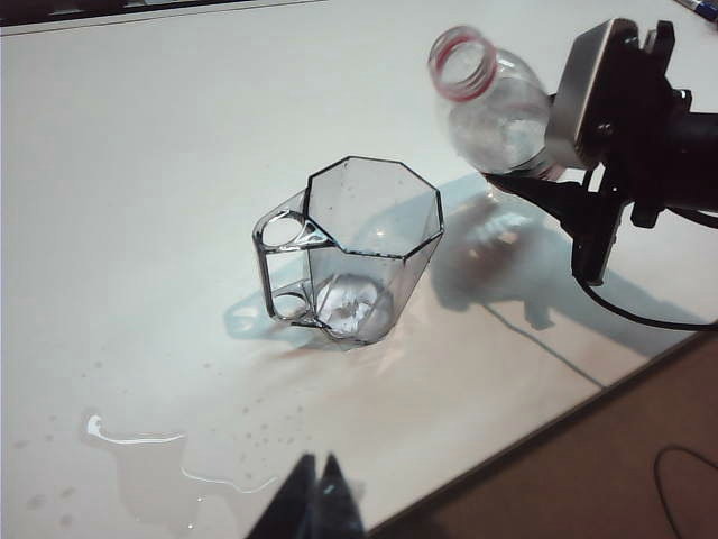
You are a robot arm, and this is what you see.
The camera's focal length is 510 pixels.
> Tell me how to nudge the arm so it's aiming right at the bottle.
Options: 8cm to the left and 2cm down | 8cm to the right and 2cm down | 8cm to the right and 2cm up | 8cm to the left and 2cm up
8cm to the right and 2cm up
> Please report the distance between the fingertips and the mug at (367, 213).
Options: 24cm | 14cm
24cm
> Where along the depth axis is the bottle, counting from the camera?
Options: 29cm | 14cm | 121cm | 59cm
29cm
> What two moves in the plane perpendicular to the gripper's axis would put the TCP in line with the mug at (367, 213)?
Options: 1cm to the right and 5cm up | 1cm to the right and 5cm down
1cm to the right and 5cm down
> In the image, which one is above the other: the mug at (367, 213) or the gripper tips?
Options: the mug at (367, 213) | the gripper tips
the mug at (367, 213)
